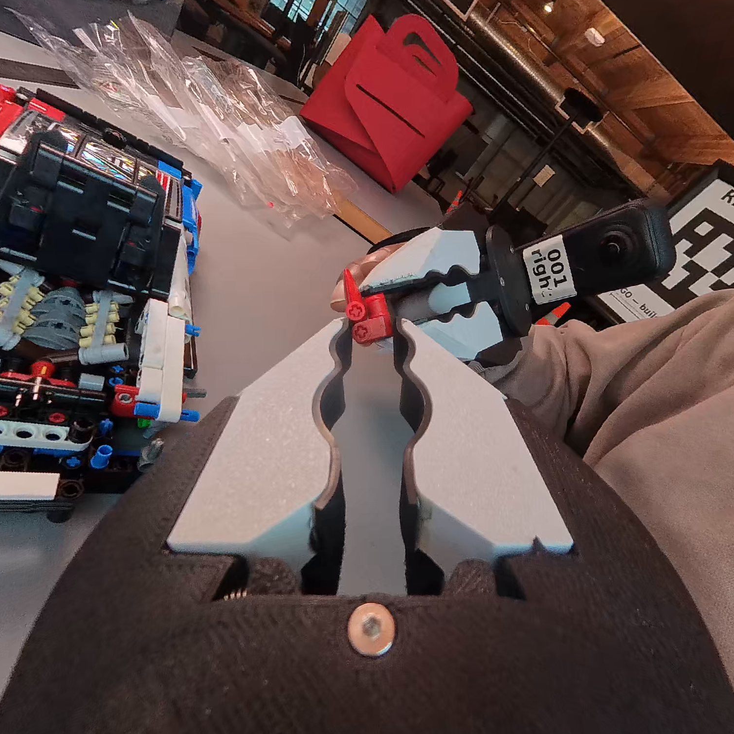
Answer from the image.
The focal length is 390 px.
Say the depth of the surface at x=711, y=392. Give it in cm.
30.9 centimetres.

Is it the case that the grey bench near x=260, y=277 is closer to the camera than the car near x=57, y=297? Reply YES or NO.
NO.

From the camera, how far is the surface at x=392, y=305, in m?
0.255 metres.

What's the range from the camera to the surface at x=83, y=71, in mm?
406 millimetres.

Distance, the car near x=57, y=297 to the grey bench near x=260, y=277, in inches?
7.9 inches.

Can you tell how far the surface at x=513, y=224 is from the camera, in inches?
173.3 inches.

